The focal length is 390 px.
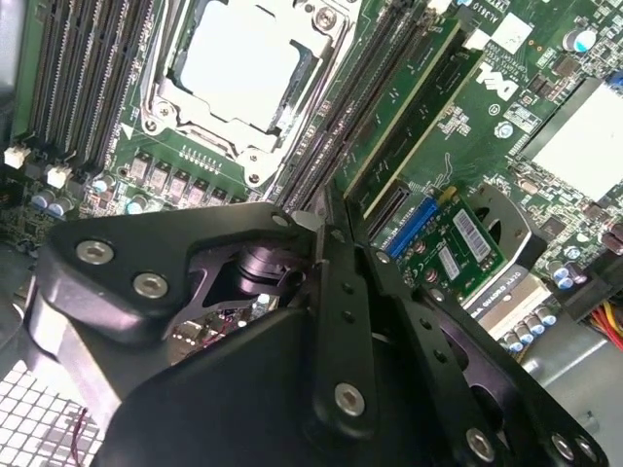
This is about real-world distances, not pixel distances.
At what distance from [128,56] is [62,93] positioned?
3.8 centimetres

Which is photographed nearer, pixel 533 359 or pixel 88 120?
pixel 88 120

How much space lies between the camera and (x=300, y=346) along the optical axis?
0.265ft

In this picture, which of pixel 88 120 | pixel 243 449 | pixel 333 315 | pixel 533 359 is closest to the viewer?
pixel 243 449

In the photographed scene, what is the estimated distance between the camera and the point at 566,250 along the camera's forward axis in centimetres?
21.6

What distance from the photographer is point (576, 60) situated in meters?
0.166

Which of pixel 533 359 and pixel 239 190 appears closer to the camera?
pixel 239 190

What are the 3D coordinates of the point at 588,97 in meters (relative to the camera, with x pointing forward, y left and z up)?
(0.167, -0.122, 0.058)

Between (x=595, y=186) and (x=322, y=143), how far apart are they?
13.5 centimetres

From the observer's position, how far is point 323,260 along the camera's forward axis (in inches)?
4.31

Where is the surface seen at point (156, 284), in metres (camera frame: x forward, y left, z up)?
(0.074, 0.030, -0.010)

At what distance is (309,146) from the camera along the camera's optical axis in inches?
7.48

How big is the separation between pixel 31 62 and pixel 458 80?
18.7 centimetres

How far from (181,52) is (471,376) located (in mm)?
165

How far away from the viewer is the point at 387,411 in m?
0.075

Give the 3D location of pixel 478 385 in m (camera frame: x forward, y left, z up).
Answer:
(0.102, -0.045, -0.041)

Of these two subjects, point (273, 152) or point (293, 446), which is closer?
point (293, 446)

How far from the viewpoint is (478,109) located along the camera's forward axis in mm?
179

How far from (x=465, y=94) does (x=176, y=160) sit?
144mm

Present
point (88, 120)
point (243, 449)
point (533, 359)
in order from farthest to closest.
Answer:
point (533, 359) → point (88, 120) → point (243, 449)

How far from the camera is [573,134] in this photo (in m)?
0.174

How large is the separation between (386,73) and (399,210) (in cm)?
7.1

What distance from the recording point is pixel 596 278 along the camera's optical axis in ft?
0.694
